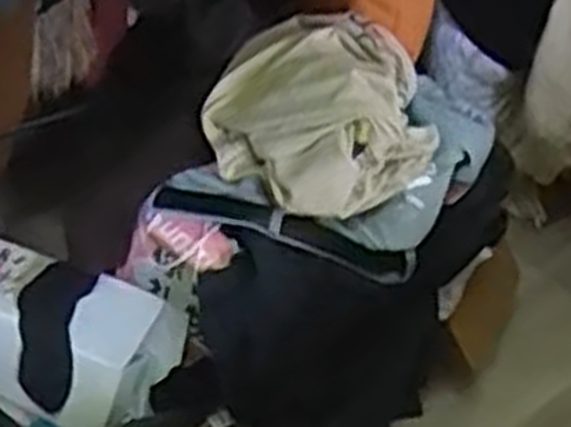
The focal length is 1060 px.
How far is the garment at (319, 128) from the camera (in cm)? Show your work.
Edges: (202, 130), (437, 132)
Actual span ≈ 26.6 cm
Span in the image = √((437 - 202)² + (132 - 130)²) = 235 px
Distance = focal length × actual span / span in the image = 1060 × 26.6 / 235 = 120.0 cm
